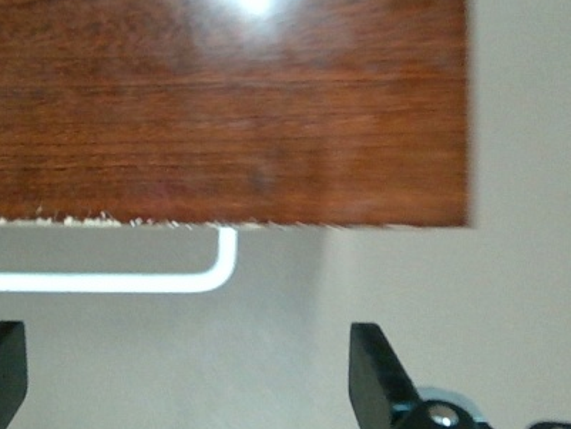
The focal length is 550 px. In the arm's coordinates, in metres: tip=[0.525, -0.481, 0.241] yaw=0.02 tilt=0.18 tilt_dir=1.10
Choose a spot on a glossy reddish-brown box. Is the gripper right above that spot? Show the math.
Glossy reddish-brown box: pixel (117, 9)
Spot straight below the gripper: (183, 289)
Offset right in the picture ≈ -0.026 m
Offset up in the picture ≈ 0.118 m
Picture right, in the arm's axes = (cos(yaw), sin(yaw)) = (cos(0.02), sin(0.02)) = (1.000, 0.020)
Picture up, in the arm's axes = (-sin(yaw), cos(yaw)) = (-0.020, 1.000)
Move = offset right * picture right + offset up * picture up = -0.026 * (1.000, 0.020) + 0.118 * (-0.020, 1.000) = (-0.028, 0.117) m
Target = tip + move = (0.525, -0.481) + (-0.028, 0.117) = (0.497, -0.364) m
Distance to move = sqrt((-0.028)^2 + 0.117^2) = 0.120 m
Lined up (within 0.02 m)? 0.120 >= 0.02, so no
